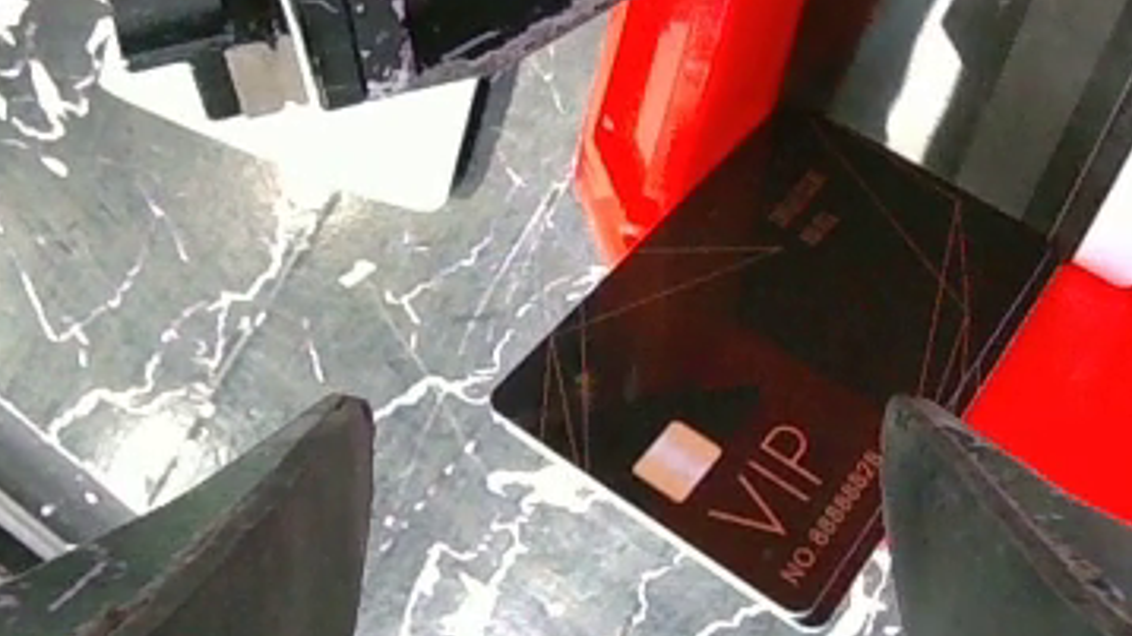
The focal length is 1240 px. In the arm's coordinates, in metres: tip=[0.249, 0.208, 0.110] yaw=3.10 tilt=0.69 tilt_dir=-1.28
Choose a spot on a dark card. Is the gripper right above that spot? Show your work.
Dark card: at (826, 283)
Going straight down, the gripper lands at: (712, 327)
Error right in the picture ≈ 0.016 m
Error up in the picture ≈ 0.004 m
Picture right, in the arm's axes = (cos(yaw), sin(yaw)) = (cos(3.10), sin(3.10)) = (-0.999, 0.042)
Picture up, in the arm's axes = (-sin(yaw), cos(yaw)) = (-0.042, -0.999)
Move = error right × picture right + error up × picture up = 0.016 × (-0.999, 0.042) + 0.004 × (-0.042, -0.999) = (-0.016, -0.003) m
Target = tip + move = (0.249, 0.208) + (-0.016, -0.003) = (0.233, 0.205) m
Distance to move = √((-0.016)² + (-0.003)²) = 0.016 m
Lined up (within 0.02 m)? 0.016 < 0.02, so yes
